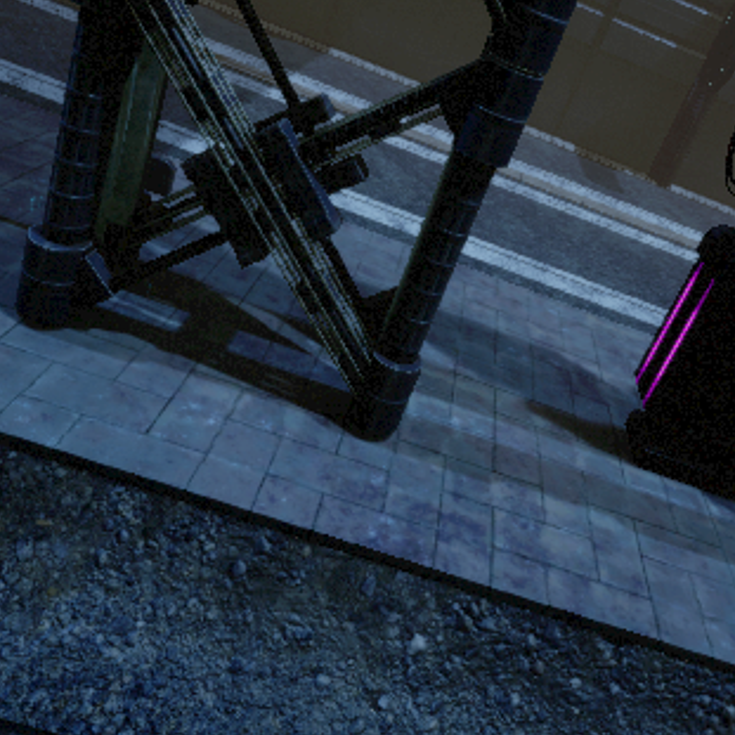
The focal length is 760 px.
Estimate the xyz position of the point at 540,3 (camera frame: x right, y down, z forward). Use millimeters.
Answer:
(1039, -2197, 4197)

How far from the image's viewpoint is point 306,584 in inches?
207

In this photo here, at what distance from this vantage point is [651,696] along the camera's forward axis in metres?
5.32

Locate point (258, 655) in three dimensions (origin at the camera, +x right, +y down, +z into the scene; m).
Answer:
(-0.62, 1.74, 5.19)

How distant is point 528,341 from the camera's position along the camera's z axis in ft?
27.1

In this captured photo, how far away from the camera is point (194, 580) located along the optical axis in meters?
5.24

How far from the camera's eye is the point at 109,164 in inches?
223

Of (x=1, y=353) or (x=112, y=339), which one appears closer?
(x=1, y=353)

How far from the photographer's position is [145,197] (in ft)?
22.0

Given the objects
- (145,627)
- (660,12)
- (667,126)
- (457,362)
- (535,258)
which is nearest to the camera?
(145,627)

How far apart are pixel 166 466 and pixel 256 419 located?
32.3 inches

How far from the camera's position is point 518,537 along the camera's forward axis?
5.69 metres

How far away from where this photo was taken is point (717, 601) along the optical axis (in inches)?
226

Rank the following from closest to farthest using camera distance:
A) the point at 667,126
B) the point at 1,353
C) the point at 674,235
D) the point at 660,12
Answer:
the point at 1,353 → the point at 674,235 → the point at 660,12 → the point at 667,126

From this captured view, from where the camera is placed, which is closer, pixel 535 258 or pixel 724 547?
pixel 724 547

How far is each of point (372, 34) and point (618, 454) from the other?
44.8 feet

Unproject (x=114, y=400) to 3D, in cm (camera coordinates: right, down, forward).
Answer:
(-169, 18, 566)

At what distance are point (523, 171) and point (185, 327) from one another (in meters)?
9.41

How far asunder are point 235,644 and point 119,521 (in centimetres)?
105

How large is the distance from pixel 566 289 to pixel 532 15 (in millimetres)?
5944

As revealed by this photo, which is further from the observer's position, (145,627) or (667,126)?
(667,126)

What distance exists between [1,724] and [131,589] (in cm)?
109

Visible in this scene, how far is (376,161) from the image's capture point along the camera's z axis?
11.6 metres
